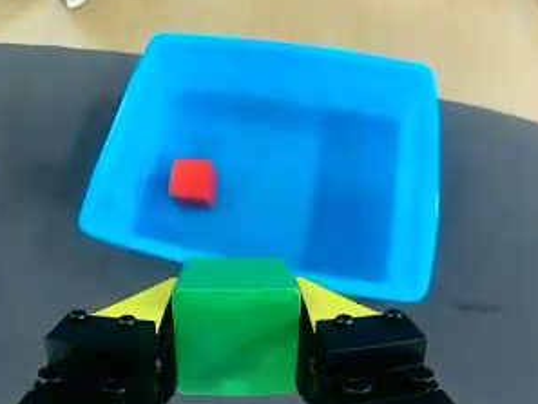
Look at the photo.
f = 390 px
- To put the green cube at [236, 305] at the blue plastic box at [319, 136], which way in the frame must it move? Answer with up or down. Answer in JSON.
- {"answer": "up"}
- On the screen, which way vertically is the green cube at [236, 305] from the small red cube at [191, 178]? Up or down? Answer in JSON.
- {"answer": "down"}
- Would a 17 mm gap between the fingers be wide enough for the small red cube at [191, 178]? Answer in JSON.
- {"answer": false}
